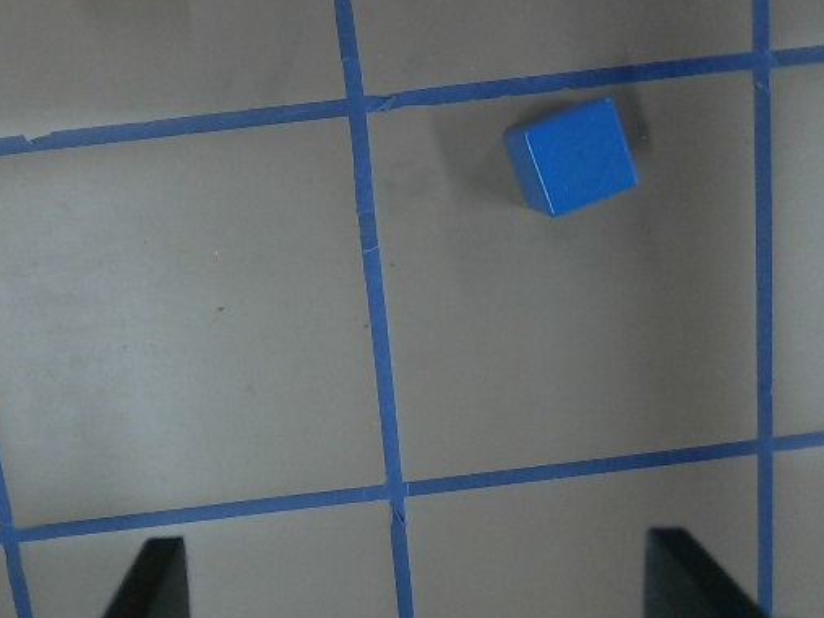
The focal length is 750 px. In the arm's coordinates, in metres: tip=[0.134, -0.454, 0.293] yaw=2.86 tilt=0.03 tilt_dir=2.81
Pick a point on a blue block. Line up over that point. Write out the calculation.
Blue block: at (570, 156)
Where the gripper would land: (361, 317)
Offset right in the image ≈ 0.109 m
Offset up in the image ≈ 0.092 m
Image right, in the arm's axes = (cos(yaw), sin(yaw)) = (cos(2.86), sin(2.86)) = (-0.961, 0.278)
Image up, in the arm's axes = (-sin(yaw), cos(yaw)) = (-0.278, -0.961)
Move = offset right × image right + offset up × image up = 0.109 × (-0.961, 0.278) + 0.092 × (-0.278, -0.961) = (-0.130, -0.058) m
New position = tip + move = (0.134, -0.454) + (-0.130, -0.058) = (0.004, -0.512) m
Length of the move = √((-0.130)² + (-0.058)²) = 0.142 m
Lined up before moving (within 0.02 m)? 0.142 ≥ 0.02, so no
